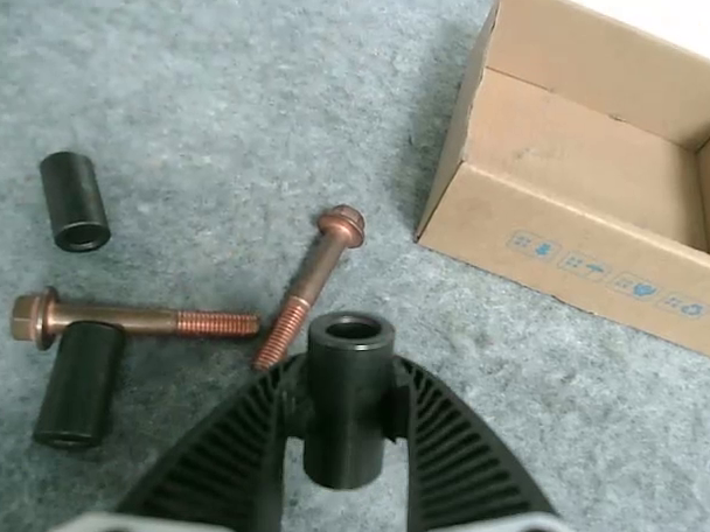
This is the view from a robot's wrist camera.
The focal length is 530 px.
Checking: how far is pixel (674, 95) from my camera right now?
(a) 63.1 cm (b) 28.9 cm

b

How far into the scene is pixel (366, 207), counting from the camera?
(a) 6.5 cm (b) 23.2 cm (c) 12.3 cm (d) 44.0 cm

b

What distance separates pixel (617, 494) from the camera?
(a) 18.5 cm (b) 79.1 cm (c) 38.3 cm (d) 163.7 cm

a

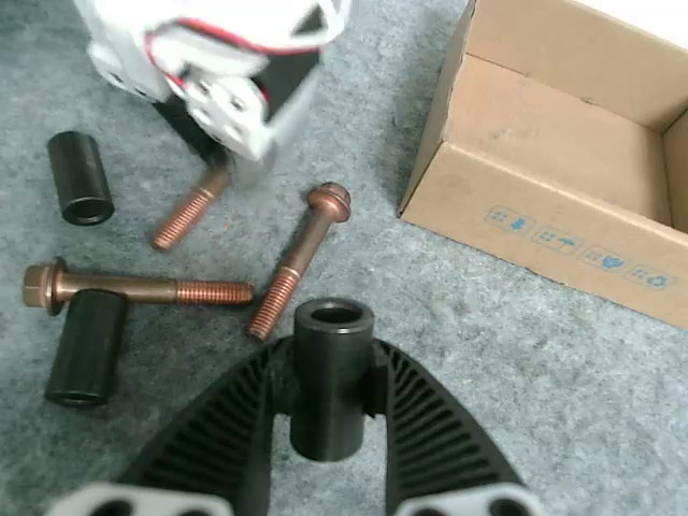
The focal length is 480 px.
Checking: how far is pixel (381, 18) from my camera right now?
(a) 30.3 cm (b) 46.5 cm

a

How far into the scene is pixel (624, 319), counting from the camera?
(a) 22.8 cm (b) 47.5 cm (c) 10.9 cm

a

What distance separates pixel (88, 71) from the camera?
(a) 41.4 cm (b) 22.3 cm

b

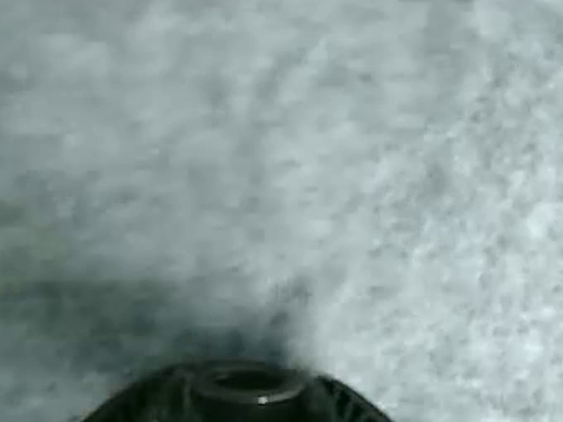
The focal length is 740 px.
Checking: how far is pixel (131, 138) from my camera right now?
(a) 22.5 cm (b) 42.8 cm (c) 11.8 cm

c

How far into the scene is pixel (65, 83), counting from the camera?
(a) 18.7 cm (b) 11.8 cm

b

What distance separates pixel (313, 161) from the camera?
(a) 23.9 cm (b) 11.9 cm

b

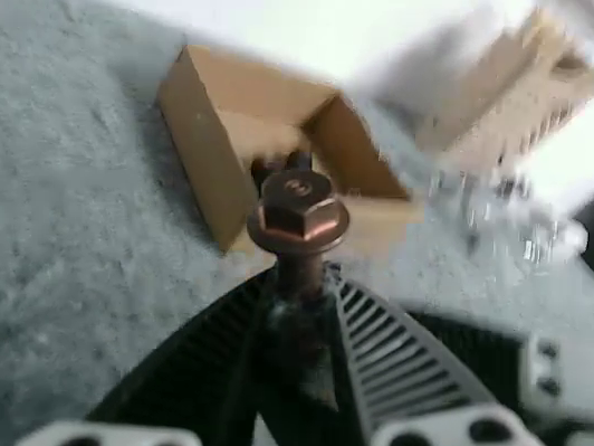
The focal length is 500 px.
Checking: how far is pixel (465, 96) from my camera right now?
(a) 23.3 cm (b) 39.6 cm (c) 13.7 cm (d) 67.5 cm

d

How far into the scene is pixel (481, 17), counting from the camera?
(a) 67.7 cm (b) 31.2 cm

a

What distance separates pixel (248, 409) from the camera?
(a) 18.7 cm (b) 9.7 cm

b

